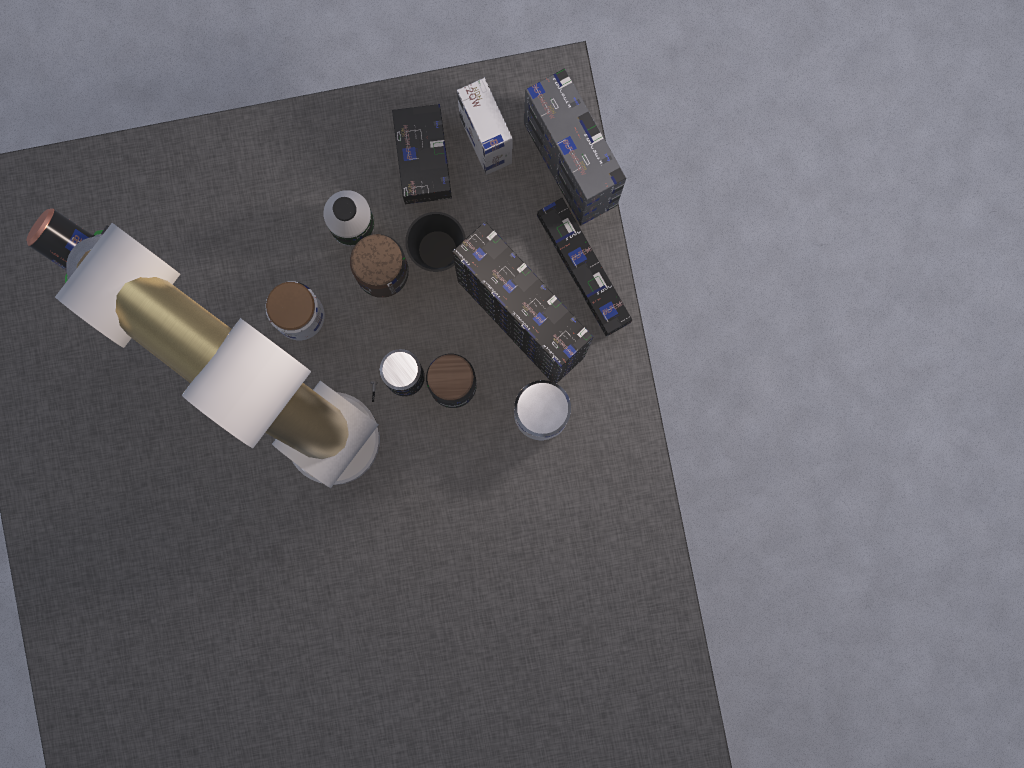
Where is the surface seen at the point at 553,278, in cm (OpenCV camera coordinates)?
(5.6, -14.3, 284.1)

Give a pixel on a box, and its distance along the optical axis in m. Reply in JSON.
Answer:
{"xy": [573, 147], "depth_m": 2.627}

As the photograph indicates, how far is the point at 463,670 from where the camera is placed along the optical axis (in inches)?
110.39

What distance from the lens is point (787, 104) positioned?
3.618 metres

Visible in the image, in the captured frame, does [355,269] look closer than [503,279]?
No

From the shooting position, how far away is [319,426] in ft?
8.093

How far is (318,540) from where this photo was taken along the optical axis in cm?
281.6

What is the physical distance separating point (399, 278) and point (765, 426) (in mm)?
1044

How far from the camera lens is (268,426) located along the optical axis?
7.260 feet

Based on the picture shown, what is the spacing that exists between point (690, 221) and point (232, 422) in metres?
1.582

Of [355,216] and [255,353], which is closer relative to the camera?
[255,353]

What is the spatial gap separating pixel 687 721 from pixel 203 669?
65.0cm

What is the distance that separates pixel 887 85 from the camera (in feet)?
11.881

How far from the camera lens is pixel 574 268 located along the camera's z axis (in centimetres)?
279.8

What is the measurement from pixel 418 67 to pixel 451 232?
0.875 meters

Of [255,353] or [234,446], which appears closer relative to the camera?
[255,353]

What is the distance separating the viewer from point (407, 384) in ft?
8.846

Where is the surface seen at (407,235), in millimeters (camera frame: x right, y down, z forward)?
(-138, -195, 2763)
